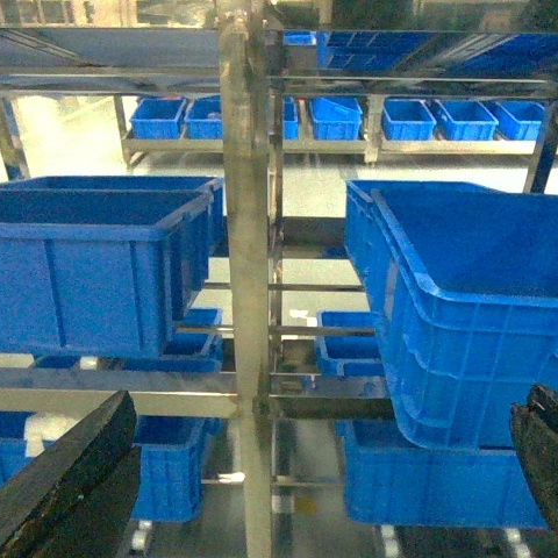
<question>Which way to the large dark blue ribbed crate at x=489, y=308 from the tool tip, left or right?</question>
<answer>right</answer>
<question>How far does the hand have to reach forward to get level with the large dark blue ribbed crate at x=489, y=308, in centimetres? No need to be exact. Leave out the unit.</question>
<answer>24</answer>
